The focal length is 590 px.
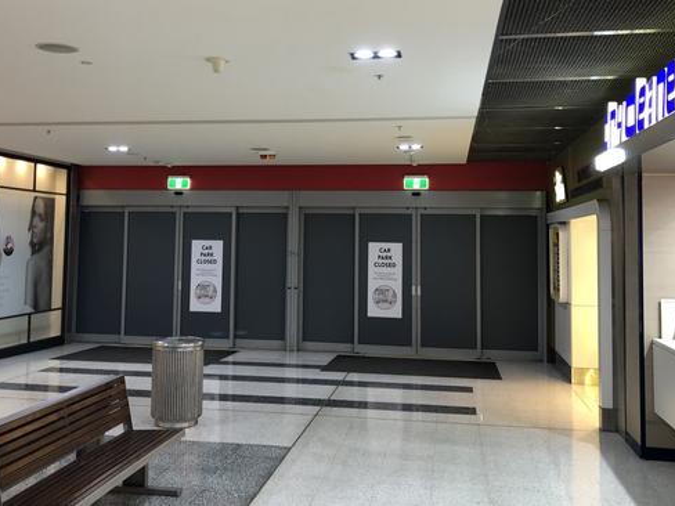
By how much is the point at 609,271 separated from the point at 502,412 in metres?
1.75

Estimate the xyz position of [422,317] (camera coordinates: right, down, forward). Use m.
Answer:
(1.36, 1.03, 9.47)

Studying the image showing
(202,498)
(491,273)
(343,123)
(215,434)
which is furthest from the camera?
(491,273)

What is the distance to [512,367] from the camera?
341 inches

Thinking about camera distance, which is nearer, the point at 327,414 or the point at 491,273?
the point at 327,414

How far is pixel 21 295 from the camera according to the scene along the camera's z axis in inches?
352

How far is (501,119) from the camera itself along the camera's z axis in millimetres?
6404

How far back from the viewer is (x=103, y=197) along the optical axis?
1008 cm

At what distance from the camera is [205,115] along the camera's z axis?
6232mm

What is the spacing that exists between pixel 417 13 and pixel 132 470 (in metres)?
3.15

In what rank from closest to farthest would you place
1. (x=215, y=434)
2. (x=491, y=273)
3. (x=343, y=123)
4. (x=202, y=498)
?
(x=202, y=498) < (x=215, y=434) < (x=343, y=123) < (x=491, y=273)

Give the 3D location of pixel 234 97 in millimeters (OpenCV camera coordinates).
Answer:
(-979, -1476, 5518)

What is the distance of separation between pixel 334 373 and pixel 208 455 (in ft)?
11.6

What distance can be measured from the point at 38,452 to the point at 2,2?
2590 mm

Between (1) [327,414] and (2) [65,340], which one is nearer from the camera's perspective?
(1) [327,414]

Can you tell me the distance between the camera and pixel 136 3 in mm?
3412

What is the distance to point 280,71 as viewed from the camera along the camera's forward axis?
4718 millimetres

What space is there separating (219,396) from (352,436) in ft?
6.35

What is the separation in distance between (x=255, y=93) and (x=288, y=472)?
10.8ft

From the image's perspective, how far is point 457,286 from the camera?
9.43 metres

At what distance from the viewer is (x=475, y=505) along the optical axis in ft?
12.2

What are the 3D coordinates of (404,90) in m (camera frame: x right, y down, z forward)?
(0.60, -1.45, 5.27)

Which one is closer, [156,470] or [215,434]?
[156,470]
